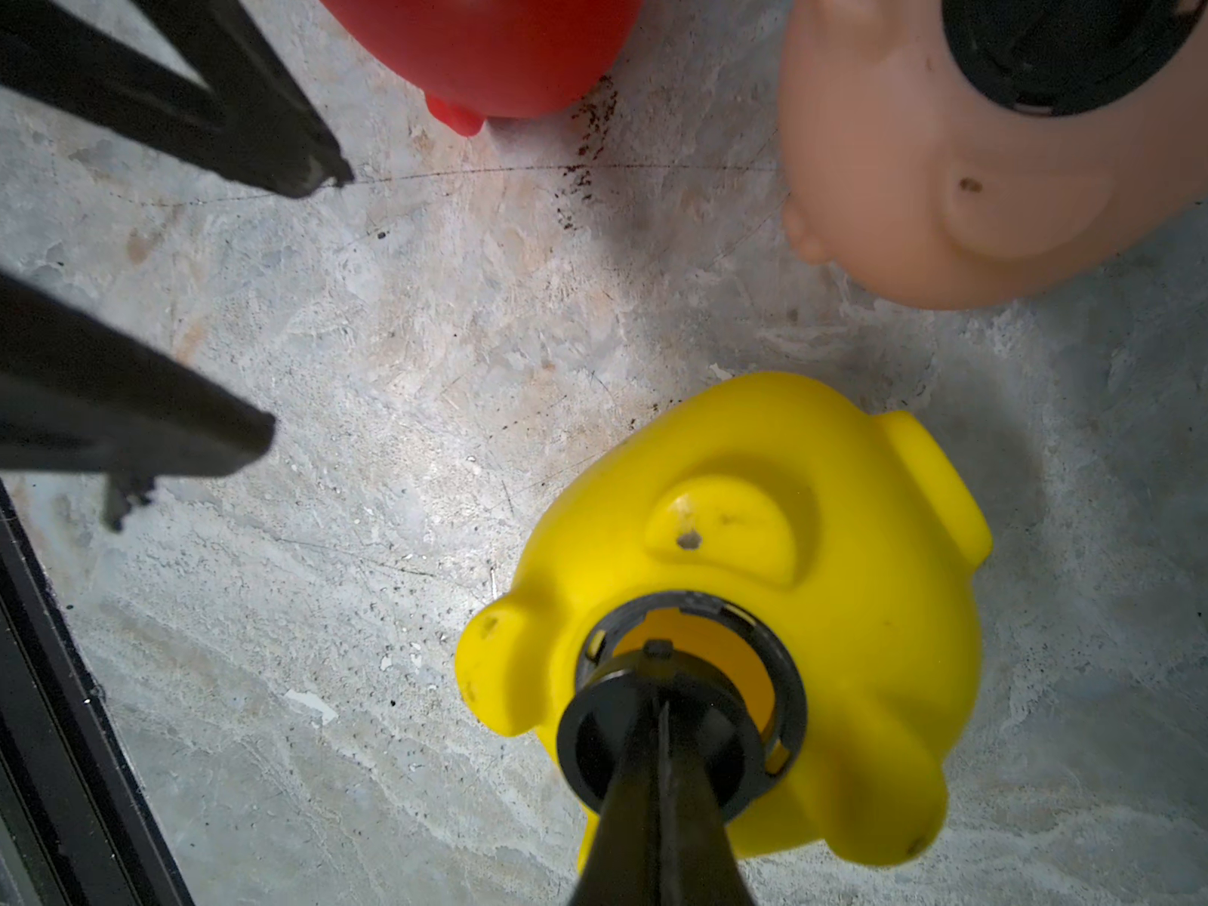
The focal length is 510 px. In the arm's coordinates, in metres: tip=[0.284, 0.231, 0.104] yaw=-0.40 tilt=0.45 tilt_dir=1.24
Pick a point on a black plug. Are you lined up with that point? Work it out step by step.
Black plug: at (594, 752)
Going straight down, the gripper lands at: (660, 586)
Gap right in the image ≈ -0.010 m
Gap up in the image ≈ -0.002 m
Image right, in the arm's axes = (cos(yaw), sin(yaw)) = (cos(-0.40), sin(-0.40)) = (0.921, -0.389)
Image up, in the arm's axes = (-sin(yaw), cos(yaw)) = (0.389, 0.921)
Move = gap right * image right + gap up * image up = -0.010 * (0.921, -0.389) + (-0.002) * (0.389, 0.921) = (-0.010, 0.002) m
Target = tip + move = (0.284, 0.231) + (-0.010, 0.002) = (0.274, 0.233) m
Distance to move = sqrt((-0.010)^2 + 0.002^2) = 0.010 m
Lined up (within 0.02 m)? 0.010 < 0.02, so yes
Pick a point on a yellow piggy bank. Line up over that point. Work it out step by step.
Yellow piggy bank: at (869, 629)
Going straight down, the gripper lands at: (660, 586)
Gap right in the image ≈ 0.042 m
Gap up in the image ≈ 0.019 m (measured in the arm's xy plane; from this camera angle, the point appears below the landing spot)
Image right, in the arm's axes = (cos(yaw), sin(yaw)) = (cos(-0.40), sin(-0.40)) = (0.921, -0.389)
Image up, in the arm's axes = (-sin(yaw), cos(yaw)) = (0.389, 0.921)
Move = gap right * image right + gap up * image up = 0.042 * (0.921, -0.389) + 0.019 * (0.389, 0.921) = (0.046, 0.001) m
Target = tip + move = (0.284, 0.231) + (0.046, 0.001) = (0.330, 0.232) m
Distance to move = sqrt(0.046^2 + 0.001^2) = 0.046 m
Lined up before moving (within 0.02 m)? 0.046 >= 0.02, so no
